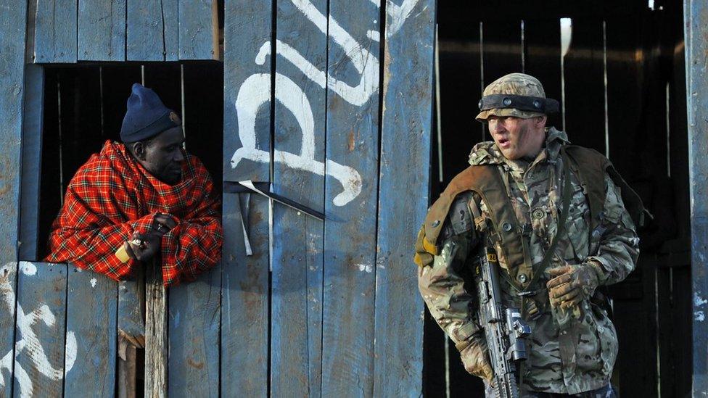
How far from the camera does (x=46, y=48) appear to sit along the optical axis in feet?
32.4

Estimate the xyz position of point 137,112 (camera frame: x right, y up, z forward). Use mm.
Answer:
(-1033, 415, 9789)

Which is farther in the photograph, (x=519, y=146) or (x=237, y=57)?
(x=237, y=57)

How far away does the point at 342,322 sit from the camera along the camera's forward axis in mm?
9461

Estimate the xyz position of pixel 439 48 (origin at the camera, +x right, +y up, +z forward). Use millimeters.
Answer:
(583, 1018, 13914)

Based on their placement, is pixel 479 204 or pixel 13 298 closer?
pixel 479 204

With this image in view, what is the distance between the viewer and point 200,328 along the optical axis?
963 centimetres

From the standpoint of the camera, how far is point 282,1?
9.69m

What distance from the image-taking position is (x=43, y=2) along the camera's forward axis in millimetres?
9922

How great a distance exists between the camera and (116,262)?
9.34 metres

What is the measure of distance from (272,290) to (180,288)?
0.44m

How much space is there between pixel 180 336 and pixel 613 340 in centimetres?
237

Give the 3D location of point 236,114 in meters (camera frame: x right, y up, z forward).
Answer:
(-0.56, 0.40, 9.67)

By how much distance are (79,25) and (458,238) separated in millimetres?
2697

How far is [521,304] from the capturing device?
316 inches

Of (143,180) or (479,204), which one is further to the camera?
(143,180)

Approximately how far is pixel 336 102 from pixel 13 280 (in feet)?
5.77

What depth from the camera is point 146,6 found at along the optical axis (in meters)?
9.83

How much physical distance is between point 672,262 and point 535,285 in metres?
4.85

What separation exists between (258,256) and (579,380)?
2.16 m

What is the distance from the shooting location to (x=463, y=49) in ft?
45.6
